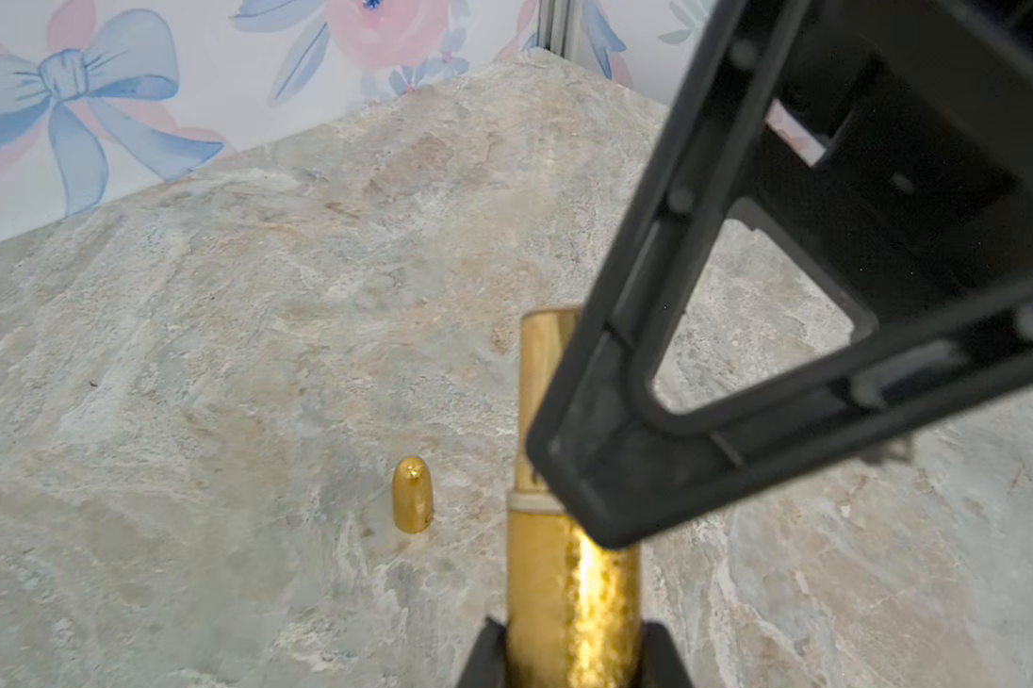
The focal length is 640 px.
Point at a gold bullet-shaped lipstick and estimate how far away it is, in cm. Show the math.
Location: (572, 582)
Edge pixels: (507, 558), (639, 558)
Size in the image = 639 − 507 = 132 px
True size ≈ 1.7 cm
Distance from the camera = focal length × true size ÷ size in the image = 640 × 1.7 ÷ 132 = 8.2 cm
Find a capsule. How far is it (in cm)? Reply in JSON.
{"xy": [409, 477], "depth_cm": 28.9}
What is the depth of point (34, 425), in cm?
31.9
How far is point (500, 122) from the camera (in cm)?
61.1
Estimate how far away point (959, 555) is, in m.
0.339
